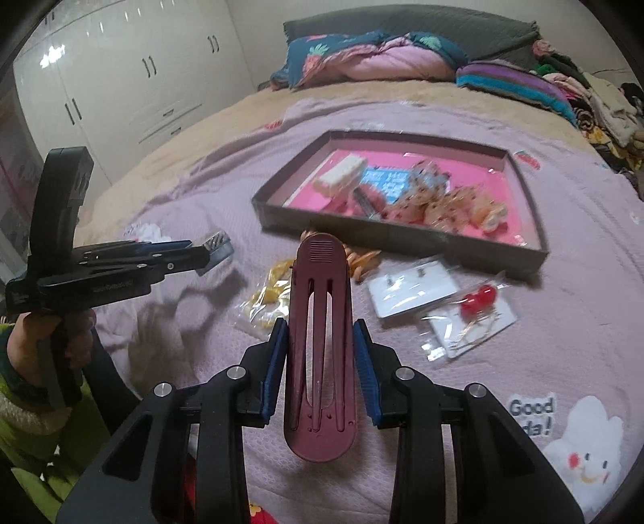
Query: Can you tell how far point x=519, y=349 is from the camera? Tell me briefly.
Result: From where the picture was taken, point x=519, y=349 is about 13.4 centimeters away.
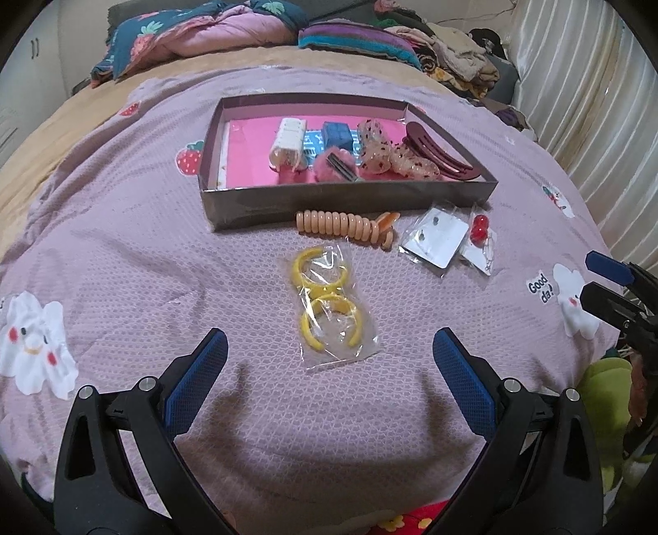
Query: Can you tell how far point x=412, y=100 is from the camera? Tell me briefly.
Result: From where the picture was taken, point x=412, y=100 is about 46.5 centimeters away.
